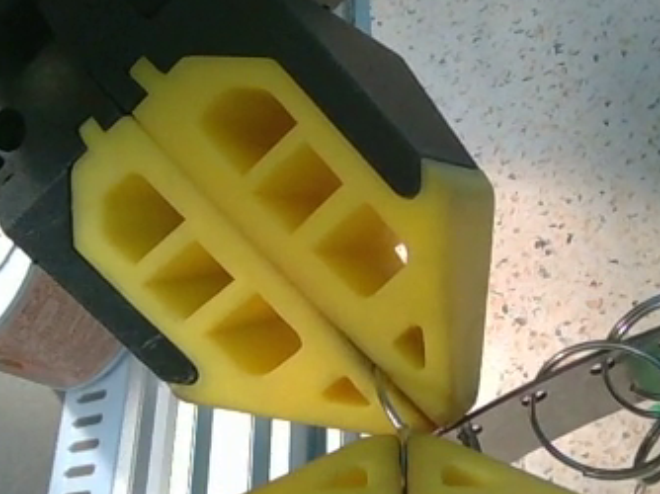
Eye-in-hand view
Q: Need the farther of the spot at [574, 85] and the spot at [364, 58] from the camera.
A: spot at [574, 85]
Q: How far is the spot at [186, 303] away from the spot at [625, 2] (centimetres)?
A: 25.3
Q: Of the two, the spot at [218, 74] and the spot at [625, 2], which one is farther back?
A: spot at [625, 2]
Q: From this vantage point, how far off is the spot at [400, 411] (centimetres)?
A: 10.8
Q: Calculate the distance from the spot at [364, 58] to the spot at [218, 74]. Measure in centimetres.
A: 2.3
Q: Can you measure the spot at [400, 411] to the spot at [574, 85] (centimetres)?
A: 22.3
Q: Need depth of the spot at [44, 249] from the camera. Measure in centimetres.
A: 11.5
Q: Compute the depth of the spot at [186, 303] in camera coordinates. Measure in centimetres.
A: 11.3
